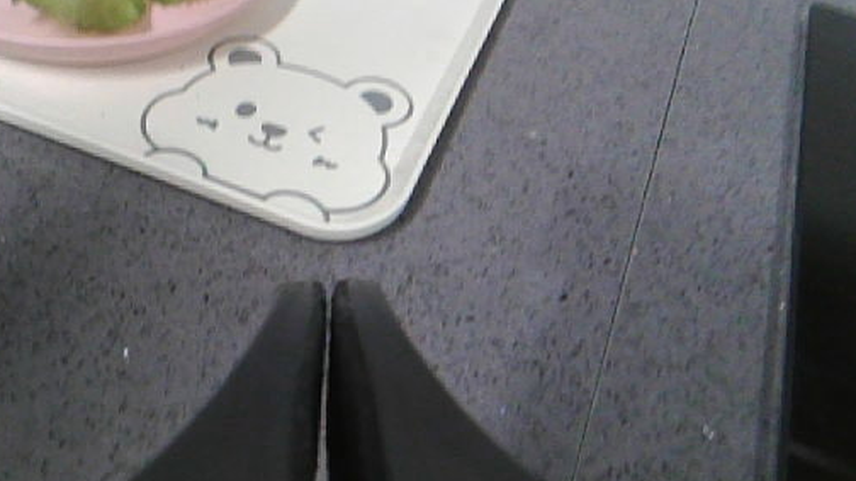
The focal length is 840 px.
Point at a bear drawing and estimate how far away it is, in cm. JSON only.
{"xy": [269, 126], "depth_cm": 38.3}
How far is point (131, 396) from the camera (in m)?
0.280
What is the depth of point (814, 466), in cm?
28.5
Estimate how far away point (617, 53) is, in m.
0.459
